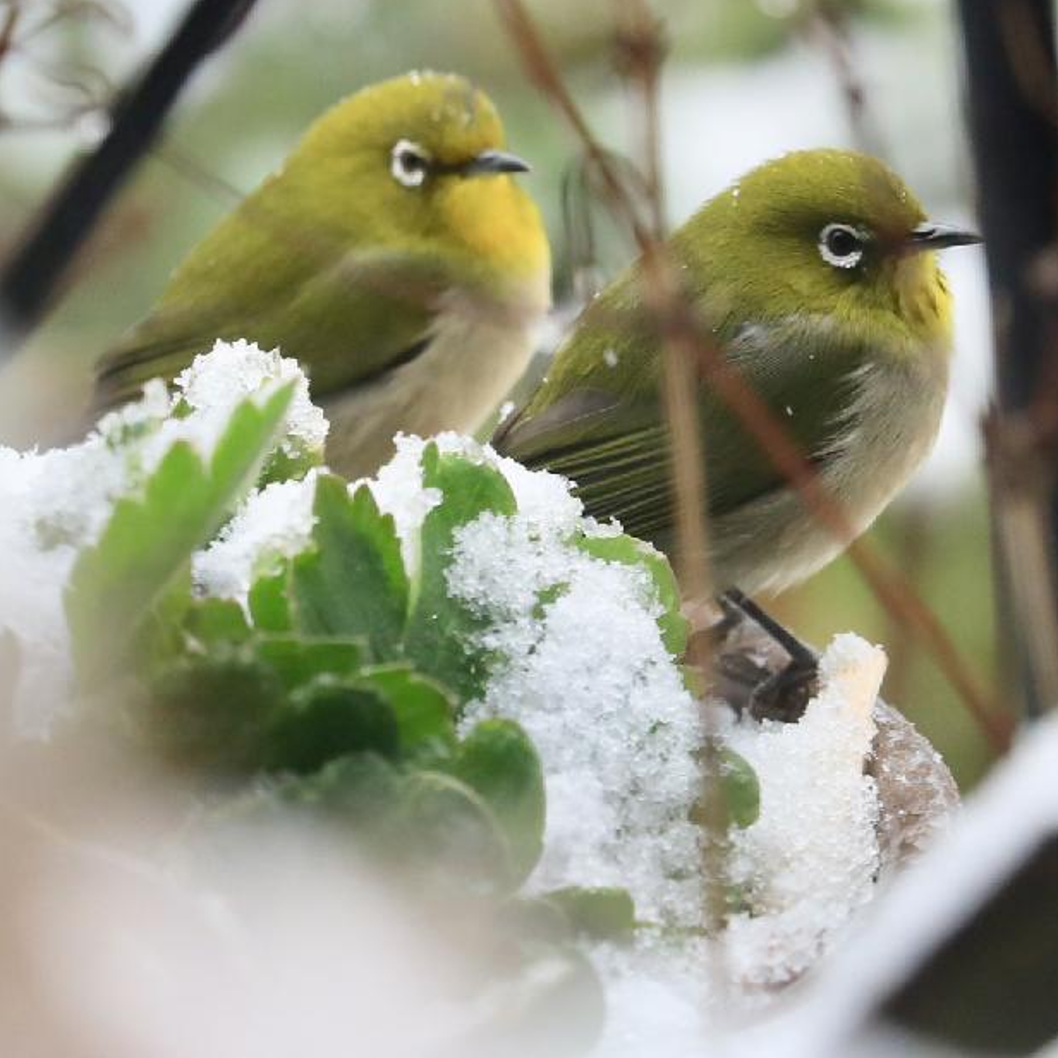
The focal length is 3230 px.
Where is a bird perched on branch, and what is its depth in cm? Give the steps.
Pixel: (773, 342)
Edge pixels: (624, 522), (918, 203)
Size in pixels = sqrt((918 - 624)**2 + (522 - 203)**2) = 434 px
Physical size ~ 5.0 cm
Depth = focal length * physical size / size in pixels = 3230 * 5.0 / 434 = 37.2 cm
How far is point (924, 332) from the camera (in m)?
0.386
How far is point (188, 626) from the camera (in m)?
0.238
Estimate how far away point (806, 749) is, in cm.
27.4
